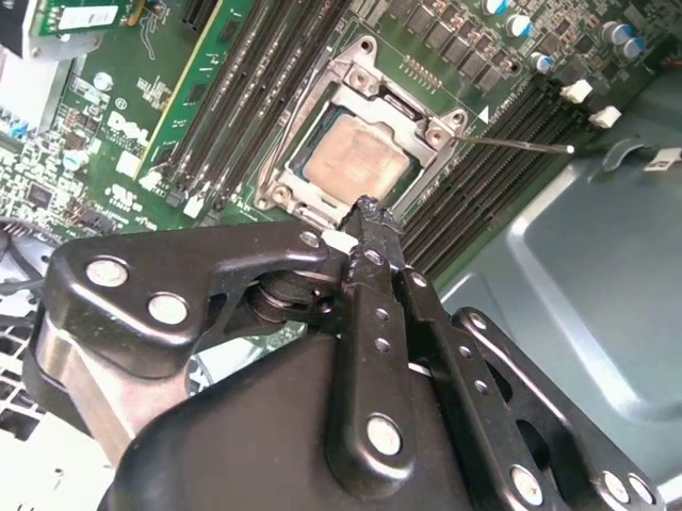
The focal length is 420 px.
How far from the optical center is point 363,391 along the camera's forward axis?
0.226 feet

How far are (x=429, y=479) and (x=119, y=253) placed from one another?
0.065 m

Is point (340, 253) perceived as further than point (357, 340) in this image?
Yes

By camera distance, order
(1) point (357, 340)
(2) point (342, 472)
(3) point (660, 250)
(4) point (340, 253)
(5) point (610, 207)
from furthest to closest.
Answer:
(5) point (610, 207), (3) point (660, 250), (4) point (340, 253), (1) point (357, 340), (2) point (342, 472)

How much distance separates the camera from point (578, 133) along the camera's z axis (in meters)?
0.207

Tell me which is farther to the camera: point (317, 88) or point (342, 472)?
point (317, 88)

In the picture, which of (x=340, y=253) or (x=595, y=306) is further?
(x=595, y=306)

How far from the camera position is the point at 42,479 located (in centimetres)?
22.8

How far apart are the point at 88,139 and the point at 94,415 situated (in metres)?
0.190

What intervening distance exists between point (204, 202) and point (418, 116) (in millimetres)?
114

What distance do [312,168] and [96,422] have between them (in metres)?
0.163

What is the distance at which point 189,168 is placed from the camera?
0.703 feet

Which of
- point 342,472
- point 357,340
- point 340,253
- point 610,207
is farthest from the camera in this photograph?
point 610,207

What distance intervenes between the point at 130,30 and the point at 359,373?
19.1cm

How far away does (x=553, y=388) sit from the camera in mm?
102

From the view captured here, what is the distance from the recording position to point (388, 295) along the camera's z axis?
0.107m

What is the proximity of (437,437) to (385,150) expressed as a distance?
0.155 m

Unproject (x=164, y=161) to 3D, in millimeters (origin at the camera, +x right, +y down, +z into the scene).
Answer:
(-84, -44, 203)

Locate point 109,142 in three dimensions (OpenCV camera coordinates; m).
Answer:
(-0.116, -0.056, 0.212)

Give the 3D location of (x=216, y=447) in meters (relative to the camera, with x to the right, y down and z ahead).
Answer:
(-0.016, 0.026, 0.057)

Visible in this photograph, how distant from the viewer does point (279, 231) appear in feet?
0.357

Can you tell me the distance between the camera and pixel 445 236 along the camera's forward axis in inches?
9.36

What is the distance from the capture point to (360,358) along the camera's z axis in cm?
7.6
